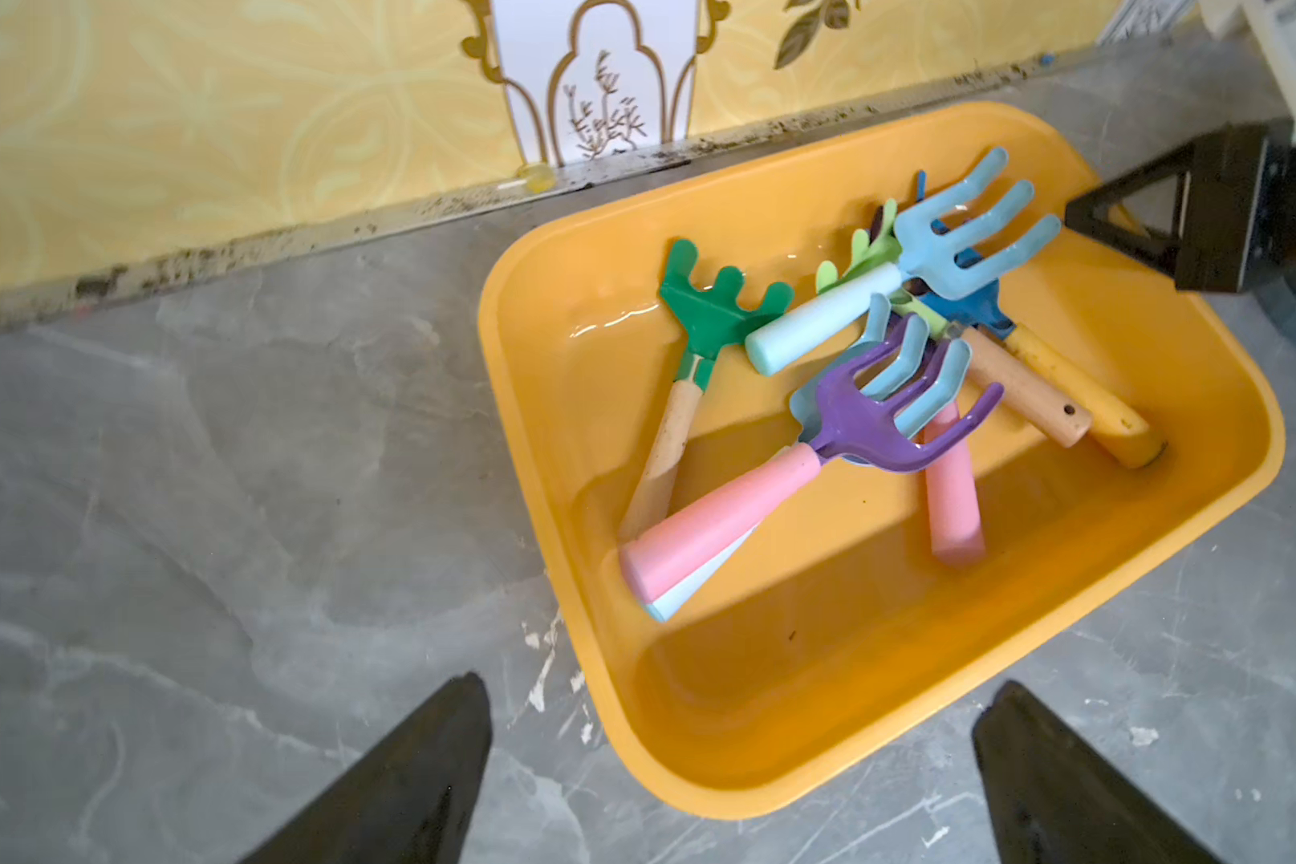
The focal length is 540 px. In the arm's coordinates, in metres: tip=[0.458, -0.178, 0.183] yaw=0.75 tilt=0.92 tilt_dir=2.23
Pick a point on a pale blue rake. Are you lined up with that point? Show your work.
Pale blue rake: pixel (950, 245)
Spot straight below the gripper: (680, 693)
Offset right in the picture ≈ 0.156 m
Offset up in the picture ≈ 0.229 m
Picture right, in the arm's axes = (cos(yaw), sin(yaw)) = (cos(0.75), sin(0.75)) = (0.732, 0.682)
Picture up, in the arm's axes = (-sin(yaw), cos(yaw)) = (-0.682, 0.732)
Move = offset right × picture right + offset up × picture up = 0.156 × (0.732, 0.682) + 0.229 × (-0.682, 0.732) = (-0.042, 0.274) m
Target = tip + move = (0.458, -0.178) + (-0.042, 0.274) = (0.416, 0.096) m
Distance to move = √((-0.042)² + 0.274²) = 0.277 m
Lined up (within 0.02 m)? 0.277 ≥ 0.02, so no
